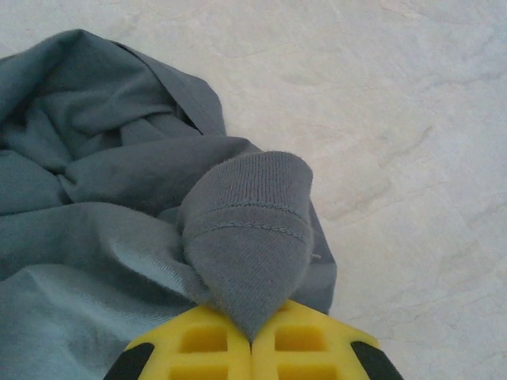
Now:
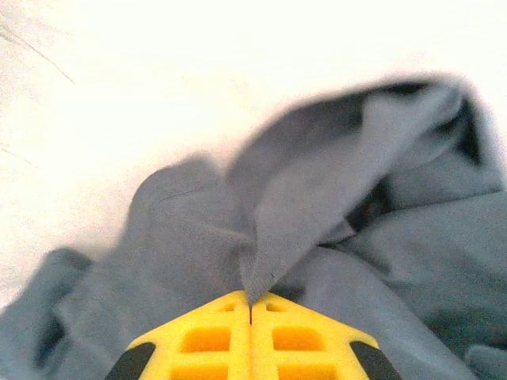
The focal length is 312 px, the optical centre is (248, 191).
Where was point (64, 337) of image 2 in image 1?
out of view
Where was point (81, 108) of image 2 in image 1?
out of view
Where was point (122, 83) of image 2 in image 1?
out of view
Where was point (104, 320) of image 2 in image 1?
out of view
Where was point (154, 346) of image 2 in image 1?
on the gripper
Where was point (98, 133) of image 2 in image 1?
out of view
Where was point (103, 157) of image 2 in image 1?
out of view
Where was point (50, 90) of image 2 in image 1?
out of view
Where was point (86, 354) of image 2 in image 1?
out of view
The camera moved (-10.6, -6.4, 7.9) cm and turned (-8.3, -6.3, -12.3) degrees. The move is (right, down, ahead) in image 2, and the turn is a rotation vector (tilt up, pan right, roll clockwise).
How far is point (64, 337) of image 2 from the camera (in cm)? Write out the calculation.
Same point in image 1: out of view, so can't triangulate
Depth by eye ≈ 15.9 cm
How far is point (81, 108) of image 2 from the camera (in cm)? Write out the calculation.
Same point in image 1: out of view, so can't triangulate
Depth by eye ≈ 18.0 cm
